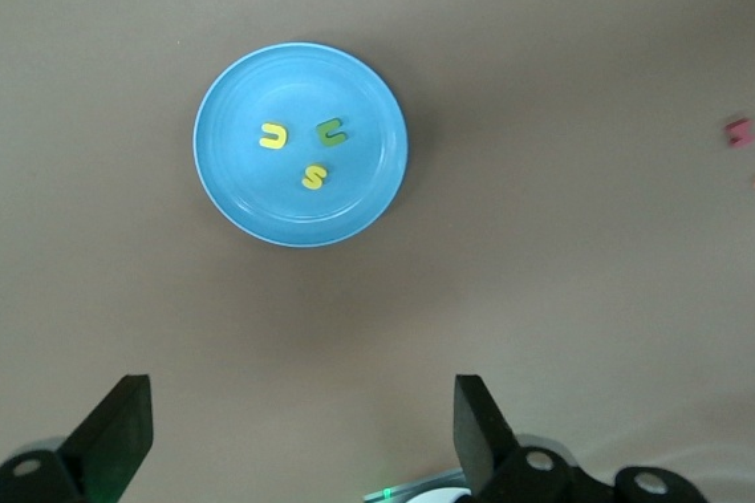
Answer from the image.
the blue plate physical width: 19.7cm
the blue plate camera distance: 47.5cm
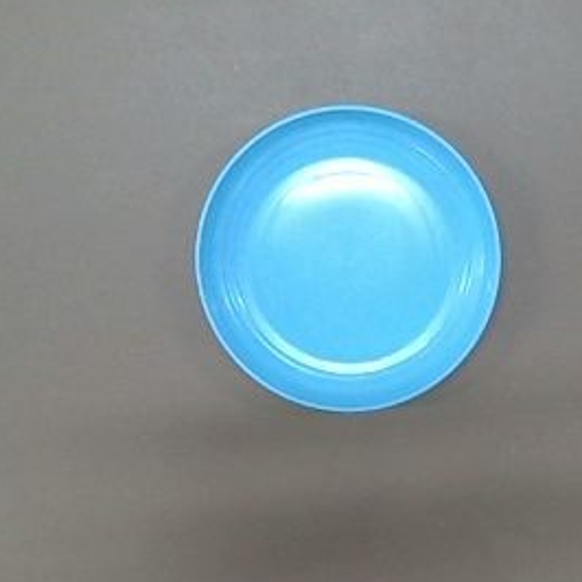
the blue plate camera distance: 56.4cm
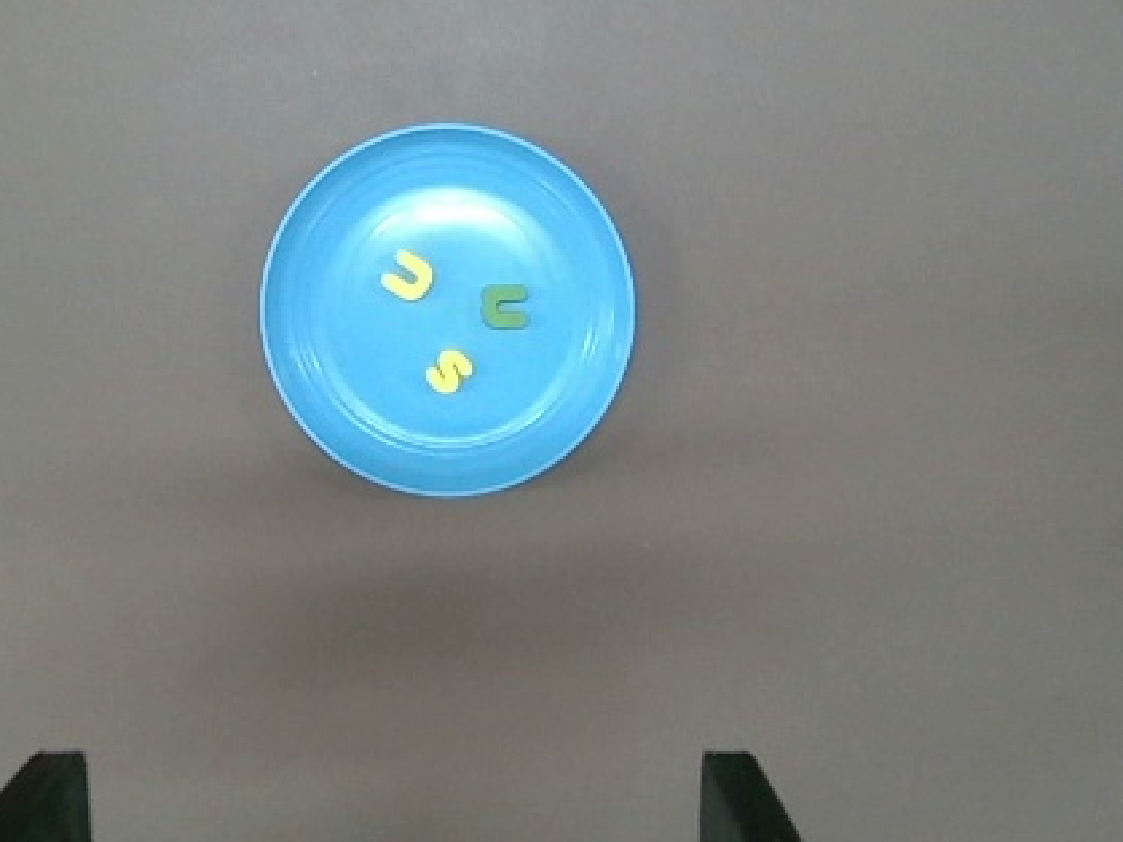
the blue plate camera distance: 56.6cm
